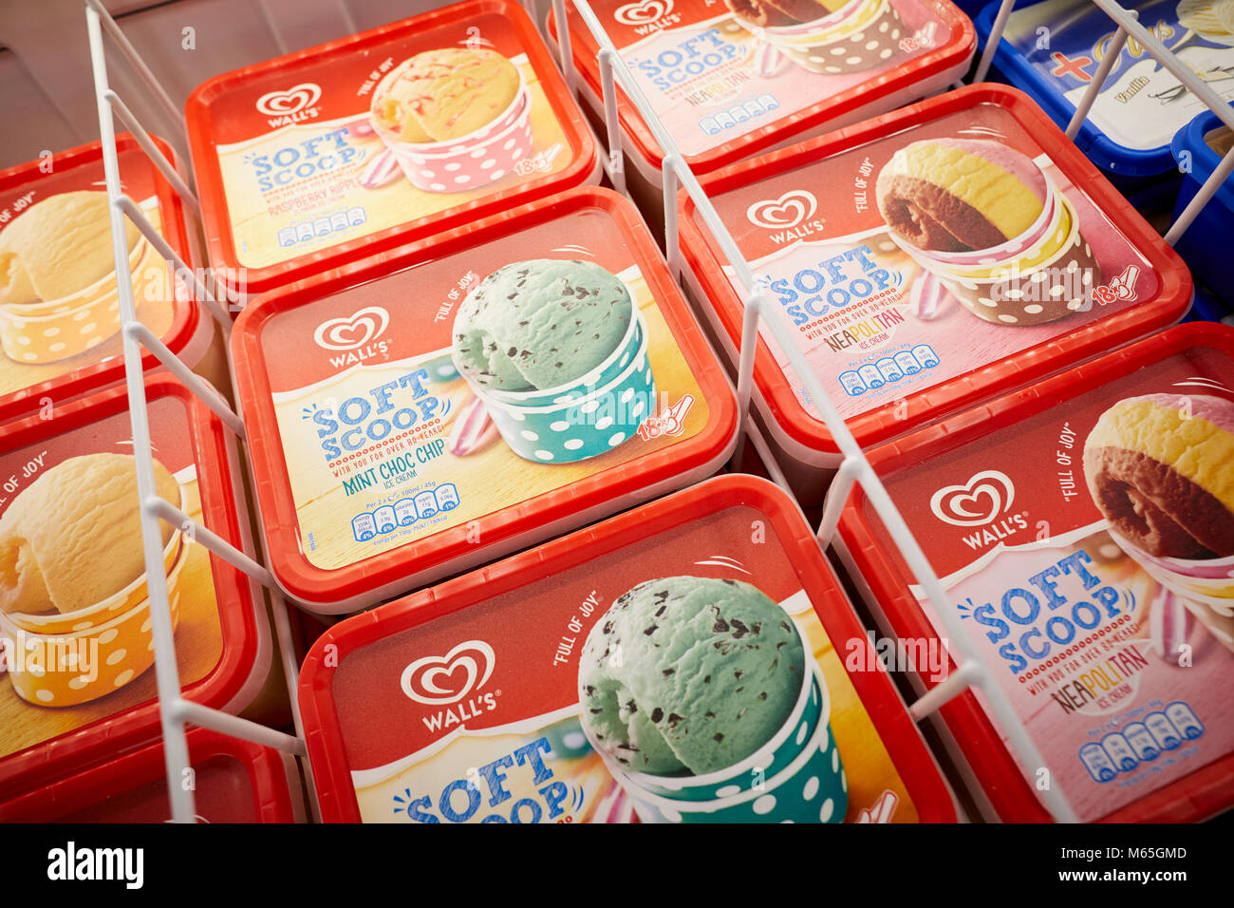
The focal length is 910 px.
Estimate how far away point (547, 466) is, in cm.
39.0
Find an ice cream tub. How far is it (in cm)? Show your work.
Pixel: (621, 687)
Endpoints: (300, 702), (883, 672)
Size in pixels = √((883 − 300)² + (702 − 672)²) = 584 px
Real size ≈ 22.0 cm
Depth = focal length × real size ÷ size in pixels = 910 × 22.0 ÷ 584 = 34.3 cm
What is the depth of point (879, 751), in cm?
33.3
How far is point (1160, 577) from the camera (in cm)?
35.0
